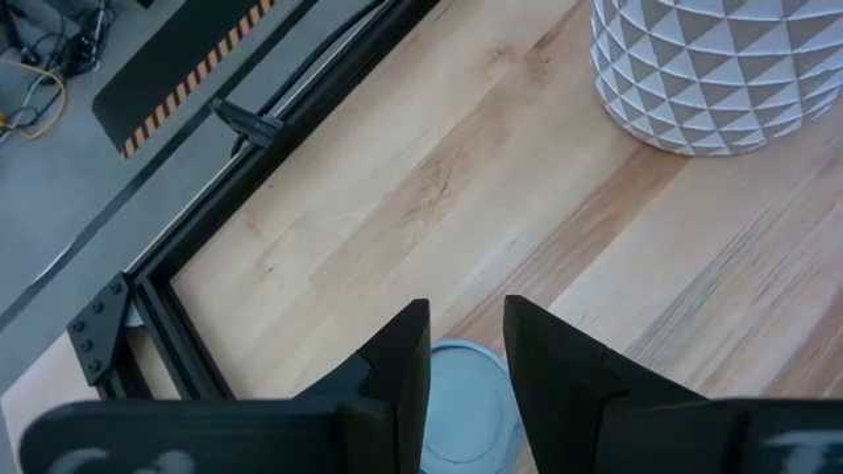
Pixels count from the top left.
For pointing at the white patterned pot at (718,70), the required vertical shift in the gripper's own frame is up.
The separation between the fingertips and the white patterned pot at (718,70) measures 159 mm.
